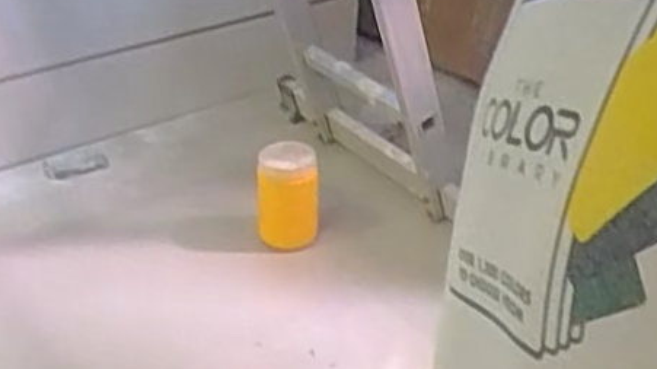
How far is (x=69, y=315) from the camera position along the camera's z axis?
4.356ft

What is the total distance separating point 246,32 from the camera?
73.13 inches

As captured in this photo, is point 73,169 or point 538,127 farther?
point 73,169

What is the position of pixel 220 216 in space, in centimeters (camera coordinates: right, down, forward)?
(-17.9, 5.3, 153.0)

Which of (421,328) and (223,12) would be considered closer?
(421,328)

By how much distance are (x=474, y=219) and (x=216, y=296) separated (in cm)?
96.7

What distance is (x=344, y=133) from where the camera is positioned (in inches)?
66.86

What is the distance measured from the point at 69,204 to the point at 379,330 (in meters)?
0.579

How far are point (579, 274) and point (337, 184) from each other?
1.281 m

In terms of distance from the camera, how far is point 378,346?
1.370 m

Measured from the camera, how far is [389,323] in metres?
1.363

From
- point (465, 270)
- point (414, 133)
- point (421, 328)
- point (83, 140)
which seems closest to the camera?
point (465, 270)

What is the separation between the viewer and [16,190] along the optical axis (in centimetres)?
154.2

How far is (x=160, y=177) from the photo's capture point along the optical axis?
5.383 ft

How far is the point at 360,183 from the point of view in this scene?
5.395 feet

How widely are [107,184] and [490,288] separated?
123.6cm

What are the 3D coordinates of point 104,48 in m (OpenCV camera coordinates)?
(-0.417, -0.252, 1.705)

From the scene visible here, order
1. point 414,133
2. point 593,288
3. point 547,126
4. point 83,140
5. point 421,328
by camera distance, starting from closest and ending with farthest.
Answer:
point 593,288, point 547,126, point 421,328, point 414,133, point 83,140

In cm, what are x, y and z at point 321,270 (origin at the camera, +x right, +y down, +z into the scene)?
(-1.2, 13.5, 145.5)

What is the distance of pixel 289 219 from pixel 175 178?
0.951 feet

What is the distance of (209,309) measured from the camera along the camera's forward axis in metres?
1.441

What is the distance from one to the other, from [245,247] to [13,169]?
0.431 m
